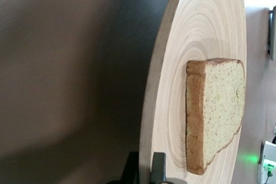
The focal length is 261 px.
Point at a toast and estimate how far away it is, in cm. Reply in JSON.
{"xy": [214, 110], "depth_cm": 27.0}
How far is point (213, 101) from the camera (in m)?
0.27
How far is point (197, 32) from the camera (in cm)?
24.8
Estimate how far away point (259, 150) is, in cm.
113.2
